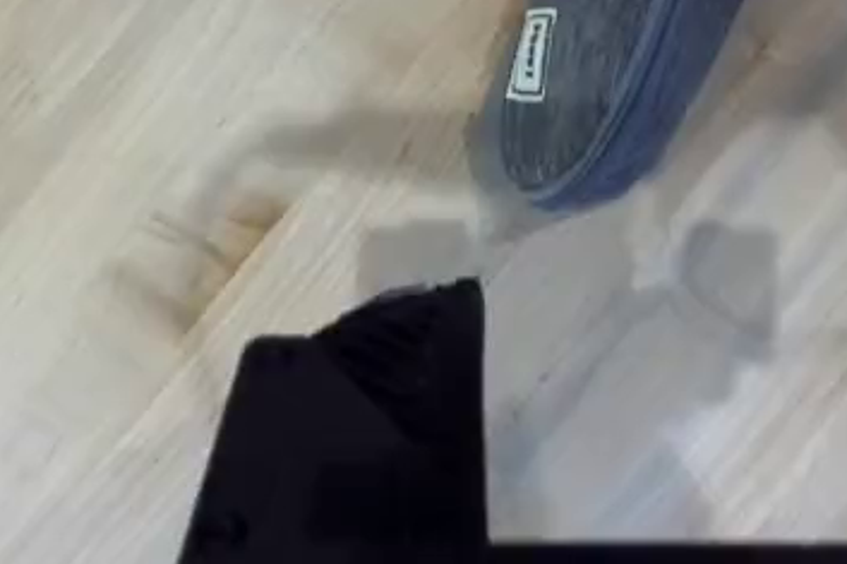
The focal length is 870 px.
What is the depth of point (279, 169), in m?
0.391
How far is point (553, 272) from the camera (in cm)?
39.9
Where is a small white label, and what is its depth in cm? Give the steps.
Pixel: (533, 56)
Opposite edges: (523, 102), (538, 8)
Size in the image = √((538 - 523)² + (102 - 8)²) = 95 px
Real size ≈ 4.0 cm
Depth = focal length × real size / size in the image = 870 × 4.0 / 95 = 36.6 cm
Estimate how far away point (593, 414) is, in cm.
40.2
